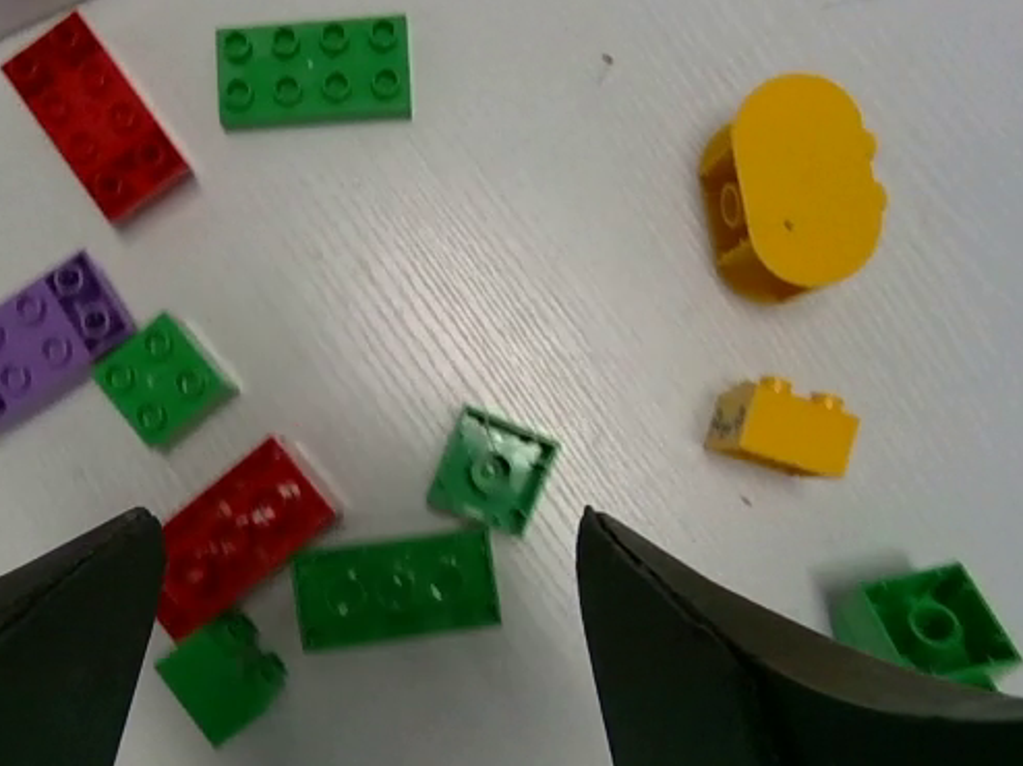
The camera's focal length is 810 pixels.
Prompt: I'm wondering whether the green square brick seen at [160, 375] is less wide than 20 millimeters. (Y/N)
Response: N

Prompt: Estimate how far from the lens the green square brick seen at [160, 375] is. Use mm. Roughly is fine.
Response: 255 millimeters

